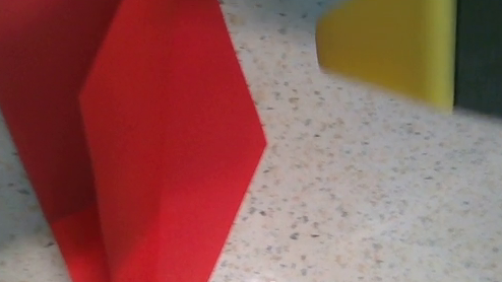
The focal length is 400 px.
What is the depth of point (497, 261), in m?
0.256
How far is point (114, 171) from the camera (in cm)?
14.1
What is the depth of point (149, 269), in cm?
15.7
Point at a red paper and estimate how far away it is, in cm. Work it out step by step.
Pixel: (140, 170)
Edges: (27, 169), (244, 82)
Span in the image = √((244 − 27)² + (169 − 82)²) = 234 px
Actual span ≈ 9.4 cm
Depth = focal length × actual span ÷ span in the image = 400 × 9.4 ÷ 234 = 16.1 cm
